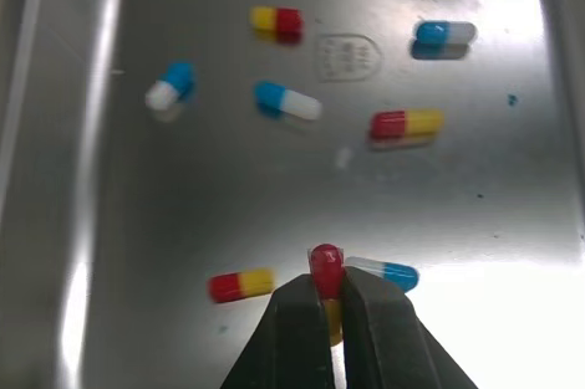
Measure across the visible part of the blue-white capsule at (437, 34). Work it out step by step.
Real size ~ 2.0 cm
Endpoints: (416, 34), (476, 34)
Size in pixels = 476 - 416 = 60 px
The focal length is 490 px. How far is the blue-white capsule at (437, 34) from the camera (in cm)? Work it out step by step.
Distance from the camera = focal length * real size / size in pixels = 490 * 2.0 / 60 = 16.3 cm
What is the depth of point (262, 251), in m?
0.149
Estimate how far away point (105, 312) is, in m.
0.145
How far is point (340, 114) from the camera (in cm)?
16.2
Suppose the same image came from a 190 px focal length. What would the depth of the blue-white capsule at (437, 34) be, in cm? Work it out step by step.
Distance from the camera = focal length * real size / size in pixels = 190 * 2.0 / 60 = 6.3 cm
